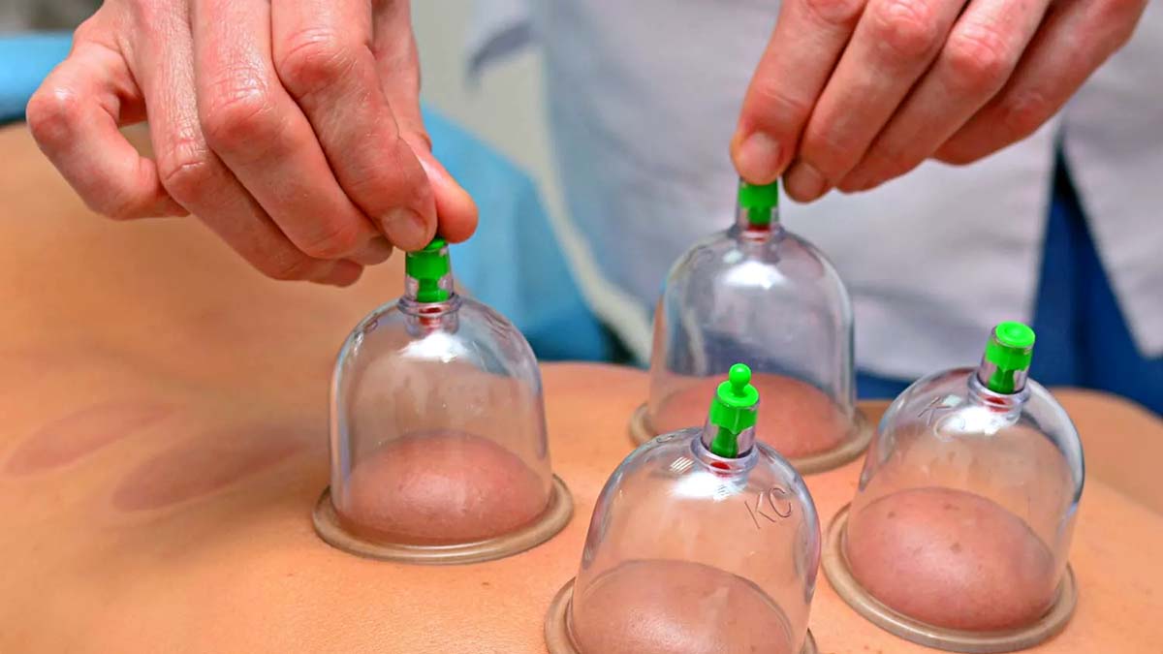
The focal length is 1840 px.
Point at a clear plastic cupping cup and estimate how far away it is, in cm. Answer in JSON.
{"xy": [438, 429], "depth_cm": 44.3}
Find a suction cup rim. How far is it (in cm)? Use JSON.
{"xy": [934, 632], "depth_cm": 41.4}
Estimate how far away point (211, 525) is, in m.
0.450
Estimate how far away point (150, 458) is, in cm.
47.6
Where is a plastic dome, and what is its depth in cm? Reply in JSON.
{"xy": [967, 504], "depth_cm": 42.4}
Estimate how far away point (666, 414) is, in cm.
49.7
